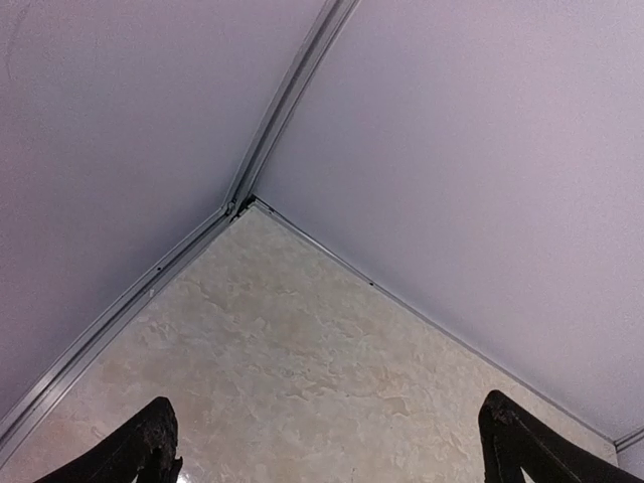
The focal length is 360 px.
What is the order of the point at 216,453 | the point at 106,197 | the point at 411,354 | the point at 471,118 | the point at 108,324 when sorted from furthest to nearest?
the point at 411,354 → the point at 471,118 → the point at 108,324 → the point at 216,453 → the point at 106,197

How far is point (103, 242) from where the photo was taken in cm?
28.9

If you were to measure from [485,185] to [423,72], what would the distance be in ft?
0.609

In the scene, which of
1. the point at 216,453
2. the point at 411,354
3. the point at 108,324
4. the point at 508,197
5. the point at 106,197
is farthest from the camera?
the point at 411,354

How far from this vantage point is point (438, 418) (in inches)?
17.80

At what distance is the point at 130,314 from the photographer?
34.7 cm

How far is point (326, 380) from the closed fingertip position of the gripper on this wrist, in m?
0.342

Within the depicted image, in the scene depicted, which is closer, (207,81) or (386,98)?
(207,81)

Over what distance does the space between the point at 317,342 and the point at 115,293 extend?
26.0cm

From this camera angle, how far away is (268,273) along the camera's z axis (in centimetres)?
49.6

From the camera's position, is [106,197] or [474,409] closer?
[106,197]

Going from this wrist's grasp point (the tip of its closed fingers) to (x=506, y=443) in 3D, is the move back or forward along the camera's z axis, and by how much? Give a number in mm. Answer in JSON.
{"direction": "back", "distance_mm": 18}

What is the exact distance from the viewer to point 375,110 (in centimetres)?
47.9

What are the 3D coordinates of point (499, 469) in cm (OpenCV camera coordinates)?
(5.0, 6.4, 7.8)

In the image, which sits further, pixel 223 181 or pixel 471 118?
pixel 223 181

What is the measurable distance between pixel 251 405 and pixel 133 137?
0.284m

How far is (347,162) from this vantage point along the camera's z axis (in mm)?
532

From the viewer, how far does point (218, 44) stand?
0.266 metres

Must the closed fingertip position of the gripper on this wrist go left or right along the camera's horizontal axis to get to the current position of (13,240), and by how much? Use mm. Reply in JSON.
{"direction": "left", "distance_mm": 203}

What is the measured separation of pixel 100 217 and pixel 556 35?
22.33 inches

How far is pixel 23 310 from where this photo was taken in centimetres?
21.0

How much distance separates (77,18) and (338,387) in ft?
1.435

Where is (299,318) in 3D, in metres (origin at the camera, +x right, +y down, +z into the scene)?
(-0.032, 0.101, 0.465)

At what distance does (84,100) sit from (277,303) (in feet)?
1.152

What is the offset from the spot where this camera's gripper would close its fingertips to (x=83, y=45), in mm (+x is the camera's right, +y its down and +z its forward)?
(-130, -156, 45)

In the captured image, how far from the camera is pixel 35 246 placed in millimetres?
196

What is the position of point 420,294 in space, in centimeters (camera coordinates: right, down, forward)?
(17.1, 9.2, 60.9)
